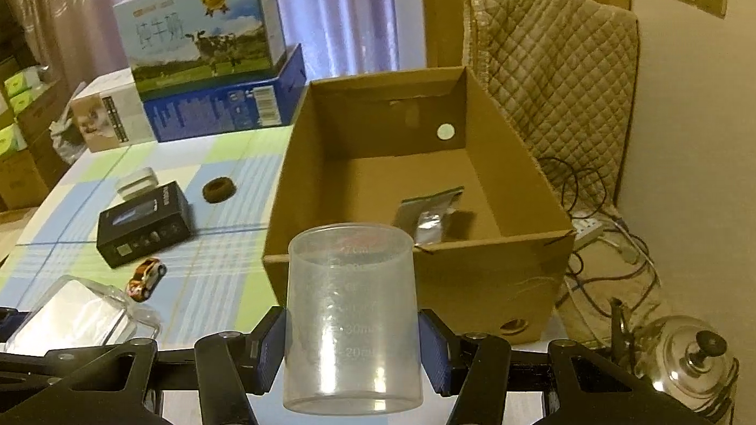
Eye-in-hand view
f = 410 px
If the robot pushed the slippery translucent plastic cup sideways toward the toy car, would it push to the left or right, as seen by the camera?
Left
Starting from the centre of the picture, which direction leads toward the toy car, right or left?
Left
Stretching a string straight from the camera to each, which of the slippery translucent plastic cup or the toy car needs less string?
The slippery translucent plastic cup
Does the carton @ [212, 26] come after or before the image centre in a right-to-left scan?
After
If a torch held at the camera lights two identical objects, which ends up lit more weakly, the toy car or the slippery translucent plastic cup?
The toy car
